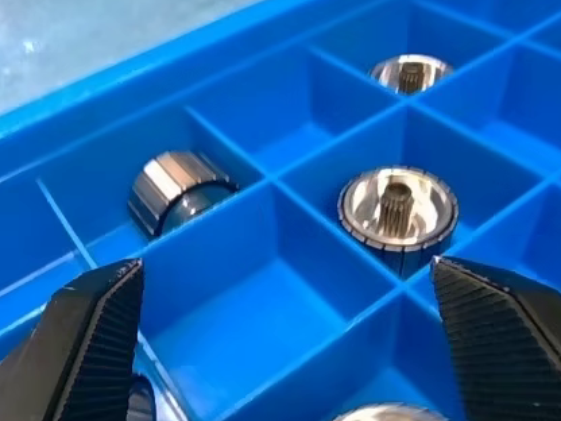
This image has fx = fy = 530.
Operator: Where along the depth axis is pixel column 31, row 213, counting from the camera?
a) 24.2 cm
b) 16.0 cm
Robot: b
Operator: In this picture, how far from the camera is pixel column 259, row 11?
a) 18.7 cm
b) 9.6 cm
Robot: a
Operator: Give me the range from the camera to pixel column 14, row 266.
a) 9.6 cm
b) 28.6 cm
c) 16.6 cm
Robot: c
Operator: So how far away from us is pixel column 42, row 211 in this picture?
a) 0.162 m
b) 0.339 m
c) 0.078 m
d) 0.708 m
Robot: a
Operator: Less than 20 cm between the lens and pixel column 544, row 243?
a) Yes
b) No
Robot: a
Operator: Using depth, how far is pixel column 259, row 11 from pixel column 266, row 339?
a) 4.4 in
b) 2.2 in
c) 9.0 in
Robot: a
